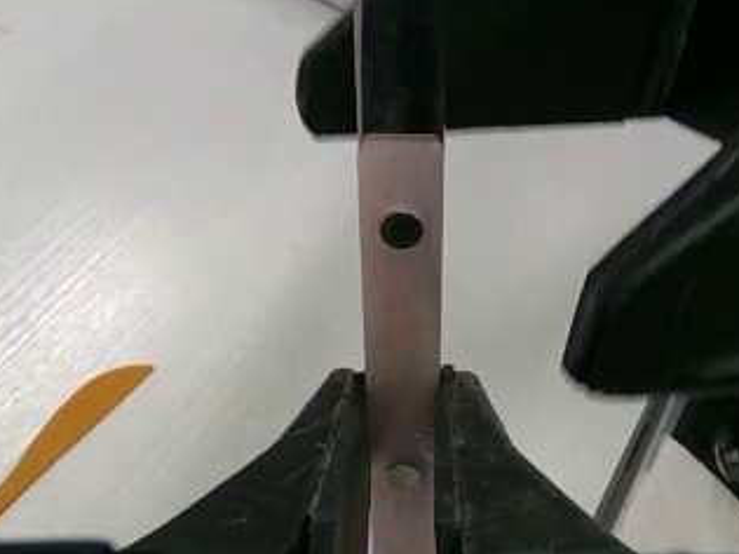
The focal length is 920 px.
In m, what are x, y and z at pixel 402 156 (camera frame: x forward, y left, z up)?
(0.117, -0.004, 0.015)

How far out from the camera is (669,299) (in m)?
0.081

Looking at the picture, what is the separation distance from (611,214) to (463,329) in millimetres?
146

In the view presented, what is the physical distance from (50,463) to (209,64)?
203 millimetres

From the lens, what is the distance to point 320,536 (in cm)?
8.1

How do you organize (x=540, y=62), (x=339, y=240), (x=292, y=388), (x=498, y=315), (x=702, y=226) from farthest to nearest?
(x=498, y=315), (x=339, y=240), (x=292, y=388), (x=540, y=62), (x=702, y=226)

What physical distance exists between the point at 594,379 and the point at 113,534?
29.1 centimetres

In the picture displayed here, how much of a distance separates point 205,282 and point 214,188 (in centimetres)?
4.7

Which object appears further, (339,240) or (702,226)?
(339,240)

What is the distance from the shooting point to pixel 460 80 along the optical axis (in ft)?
0.496

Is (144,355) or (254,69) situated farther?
(254,69)

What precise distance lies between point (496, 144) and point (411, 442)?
0.400m

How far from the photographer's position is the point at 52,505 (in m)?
0.333

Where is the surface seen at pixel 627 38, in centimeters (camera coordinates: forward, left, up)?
(16.3, -4.7, 4.3)

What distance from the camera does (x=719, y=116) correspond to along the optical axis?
167mm

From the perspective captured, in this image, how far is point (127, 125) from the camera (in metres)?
0.410

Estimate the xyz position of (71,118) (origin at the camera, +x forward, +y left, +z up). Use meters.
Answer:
(0.398, 0.125, 0.067)

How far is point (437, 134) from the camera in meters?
0.117

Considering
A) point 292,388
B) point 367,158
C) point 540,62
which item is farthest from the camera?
point 292,388

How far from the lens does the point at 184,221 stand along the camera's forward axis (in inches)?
15.90

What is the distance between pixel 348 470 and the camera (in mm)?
99

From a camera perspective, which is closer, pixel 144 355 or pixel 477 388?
pixel 477 388
